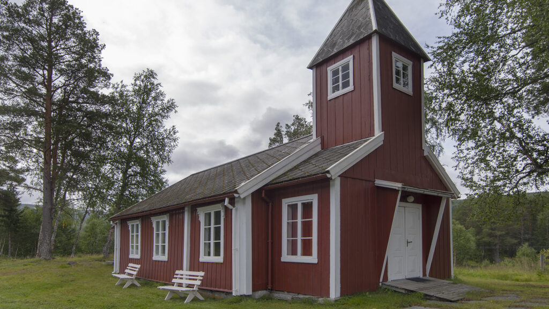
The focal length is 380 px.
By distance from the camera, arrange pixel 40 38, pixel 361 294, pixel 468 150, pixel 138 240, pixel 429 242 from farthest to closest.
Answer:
pixel 40 38 → pixel 138 240 → pixel 468 150 → pixel 429 242 → pixel 361 294

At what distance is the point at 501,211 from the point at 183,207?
9.92 m

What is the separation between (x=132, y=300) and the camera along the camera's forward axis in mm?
8875

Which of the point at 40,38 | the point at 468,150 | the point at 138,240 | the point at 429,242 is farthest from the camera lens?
the point at 40,38

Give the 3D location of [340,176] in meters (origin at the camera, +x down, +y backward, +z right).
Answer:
(0.45, -7.79, 1.37)

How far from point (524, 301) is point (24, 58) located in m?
22.1

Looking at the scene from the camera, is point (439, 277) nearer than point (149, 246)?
Yes

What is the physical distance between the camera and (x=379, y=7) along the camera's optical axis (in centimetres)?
1065

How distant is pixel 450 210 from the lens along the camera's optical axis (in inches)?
429

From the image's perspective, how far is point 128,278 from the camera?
1170 centimetres

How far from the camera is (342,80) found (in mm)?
10086

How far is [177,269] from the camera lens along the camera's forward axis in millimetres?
11336

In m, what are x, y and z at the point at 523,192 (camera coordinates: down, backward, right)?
(1.17, -11.65, 7.68)

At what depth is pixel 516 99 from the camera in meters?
11.5

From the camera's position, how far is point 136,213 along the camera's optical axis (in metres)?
14.0

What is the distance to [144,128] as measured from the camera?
23.5m

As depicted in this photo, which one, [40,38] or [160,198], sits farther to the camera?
[40,38]

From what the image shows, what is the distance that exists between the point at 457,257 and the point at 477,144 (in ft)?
132

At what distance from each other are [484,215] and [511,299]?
5.15 meters

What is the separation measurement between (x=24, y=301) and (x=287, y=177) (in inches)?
263

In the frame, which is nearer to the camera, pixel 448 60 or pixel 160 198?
pixel 448 60

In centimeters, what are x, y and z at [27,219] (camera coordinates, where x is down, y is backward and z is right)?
(800, -4678, -3058)

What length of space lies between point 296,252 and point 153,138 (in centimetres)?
1763
